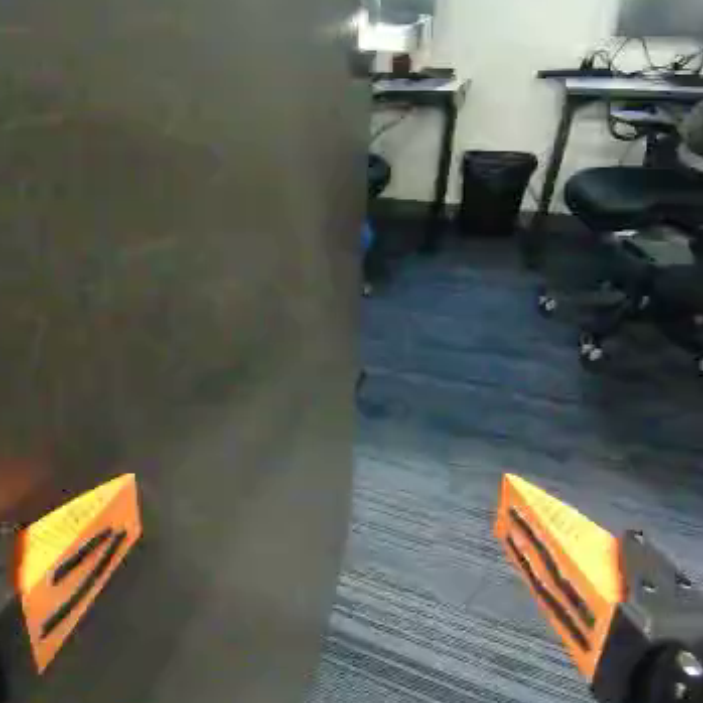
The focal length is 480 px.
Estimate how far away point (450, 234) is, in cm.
273.7
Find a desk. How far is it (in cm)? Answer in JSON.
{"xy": [633, 83], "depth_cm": 199.1}
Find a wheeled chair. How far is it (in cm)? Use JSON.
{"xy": [661, 200], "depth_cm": 143.5}
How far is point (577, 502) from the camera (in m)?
1.223
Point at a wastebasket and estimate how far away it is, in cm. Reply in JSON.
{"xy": [496, 196], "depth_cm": 255.8}
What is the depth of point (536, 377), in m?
1.642
